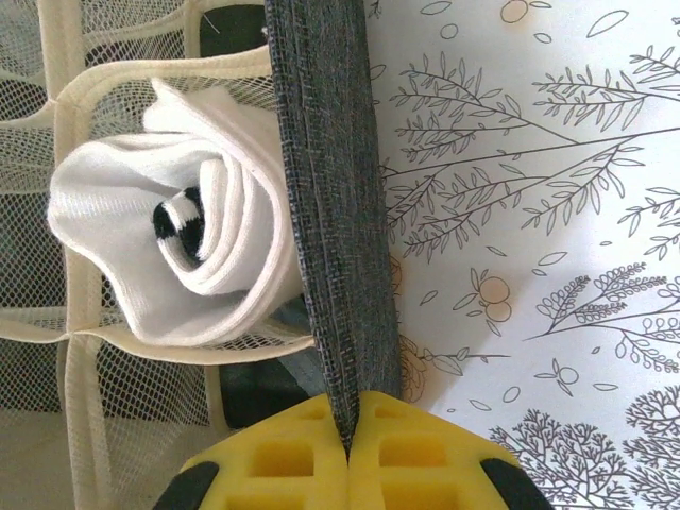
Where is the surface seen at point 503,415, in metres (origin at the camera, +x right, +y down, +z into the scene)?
(0.058, 0.059, 0.150)

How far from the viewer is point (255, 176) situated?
8.5 cm

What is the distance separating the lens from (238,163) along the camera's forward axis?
0.09m

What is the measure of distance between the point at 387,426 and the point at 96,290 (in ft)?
0.30

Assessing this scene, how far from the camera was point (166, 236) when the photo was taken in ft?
0.33

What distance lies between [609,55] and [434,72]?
0.187ft

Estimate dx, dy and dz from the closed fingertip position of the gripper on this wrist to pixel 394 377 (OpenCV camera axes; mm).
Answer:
(17, 8, 52)

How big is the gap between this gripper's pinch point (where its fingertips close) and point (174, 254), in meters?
0.06

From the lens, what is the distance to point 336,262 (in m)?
0.08

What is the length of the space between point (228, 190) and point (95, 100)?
0.05 meters

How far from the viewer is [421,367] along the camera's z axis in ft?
0.54

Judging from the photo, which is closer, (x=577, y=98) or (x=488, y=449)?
(x=488, y=449)

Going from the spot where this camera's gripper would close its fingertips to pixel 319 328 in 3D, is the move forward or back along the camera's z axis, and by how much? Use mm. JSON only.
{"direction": "back", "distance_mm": 22}

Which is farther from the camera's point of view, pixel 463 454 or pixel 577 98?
pixel 577 98

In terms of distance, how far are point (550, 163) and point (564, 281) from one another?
0.131ft

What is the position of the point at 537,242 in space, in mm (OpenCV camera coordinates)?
(67, -4, 142)

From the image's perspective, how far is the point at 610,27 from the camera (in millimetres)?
130

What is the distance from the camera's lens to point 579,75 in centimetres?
13.4

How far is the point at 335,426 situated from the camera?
0.243 feet

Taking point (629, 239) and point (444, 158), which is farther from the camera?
point (444, 158)

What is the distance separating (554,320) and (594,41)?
0.09m

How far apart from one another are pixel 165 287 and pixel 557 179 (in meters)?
0.13

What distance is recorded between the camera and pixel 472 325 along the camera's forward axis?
15.4 centimetres

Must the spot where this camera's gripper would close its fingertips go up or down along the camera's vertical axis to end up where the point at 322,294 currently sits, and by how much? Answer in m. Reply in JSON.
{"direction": "up", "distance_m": 0.029}

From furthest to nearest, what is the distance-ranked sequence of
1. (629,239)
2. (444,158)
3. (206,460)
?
1. (444,158)
2. (629,239)
3. (206,460)

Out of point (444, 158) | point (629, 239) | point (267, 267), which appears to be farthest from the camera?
point (444, 158)

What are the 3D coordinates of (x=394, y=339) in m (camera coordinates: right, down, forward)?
(0.019, 0.031, 0.153)
